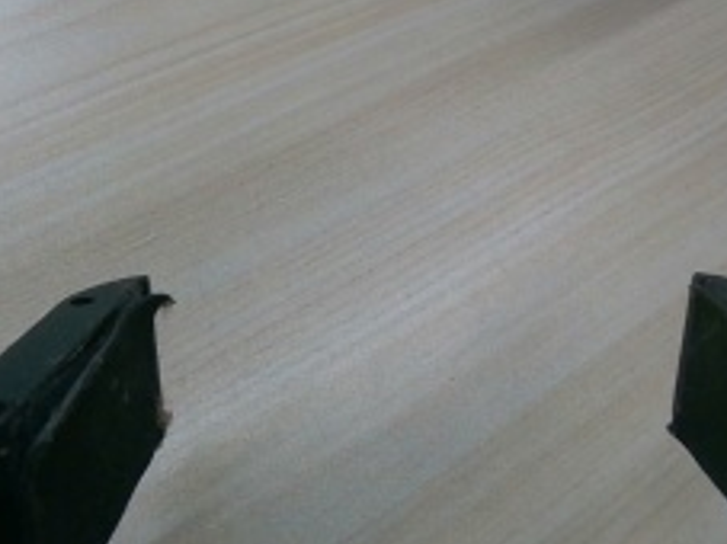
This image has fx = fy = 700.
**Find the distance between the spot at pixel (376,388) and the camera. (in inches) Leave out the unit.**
5.2

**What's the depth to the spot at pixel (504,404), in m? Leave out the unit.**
0.137

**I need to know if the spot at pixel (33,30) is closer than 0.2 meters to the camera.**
yep

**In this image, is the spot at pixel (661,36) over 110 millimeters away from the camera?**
yep

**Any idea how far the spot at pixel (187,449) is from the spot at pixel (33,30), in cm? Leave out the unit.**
10.0

